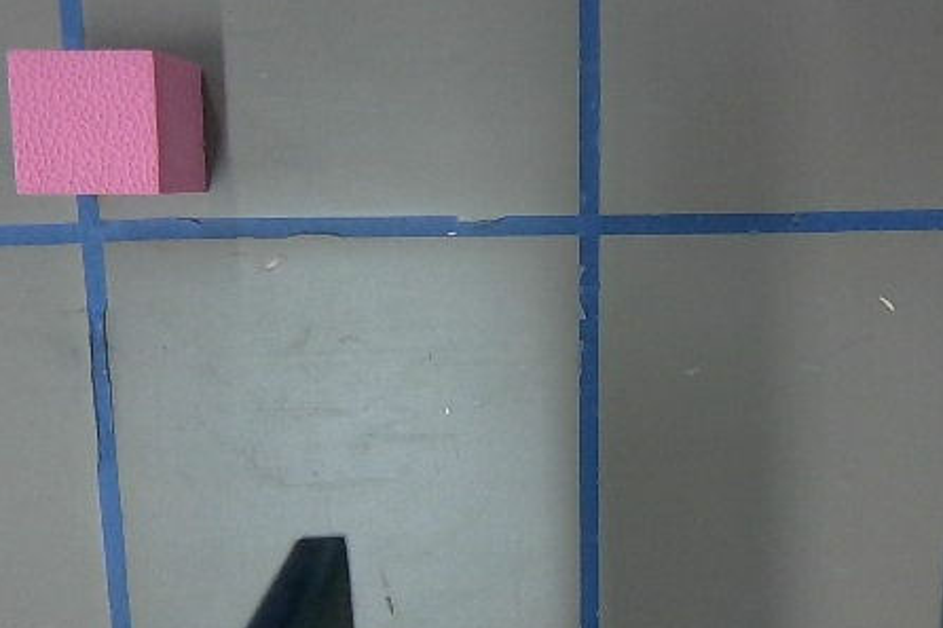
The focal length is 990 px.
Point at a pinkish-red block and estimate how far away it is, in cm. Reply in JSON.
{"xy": [104, 119], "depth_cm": 40.9}
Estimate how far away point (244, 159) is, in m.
0.472
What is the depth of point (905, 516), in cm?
50.8
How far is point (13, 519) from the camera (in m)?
0.497
